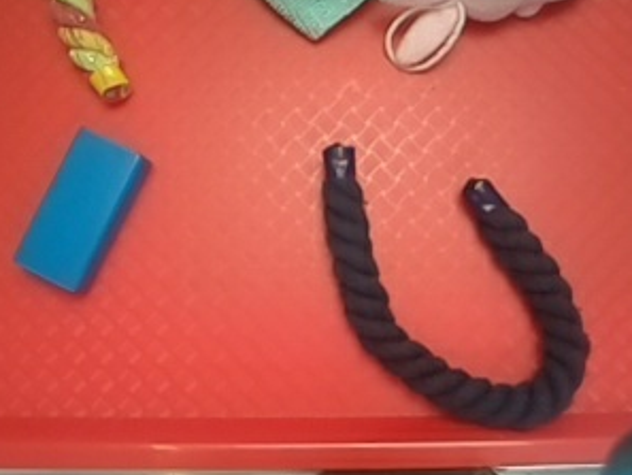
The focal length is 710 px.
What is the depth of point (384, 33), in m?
0.29
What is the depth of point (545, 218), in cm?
29.2
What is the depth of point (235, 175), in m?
0.29
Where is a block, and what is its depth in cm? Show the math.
Position in the image: (86, 209)
Edge pixels: (46, 282), (118, 142)
Size in the image = √((118 - 46)² + (282 - 142)²) = 157 px
Real size ≈ 6.2 cm
Distance = focal length · real size / size in the image = 710 · 6.2 / 157 = 28.0 cm
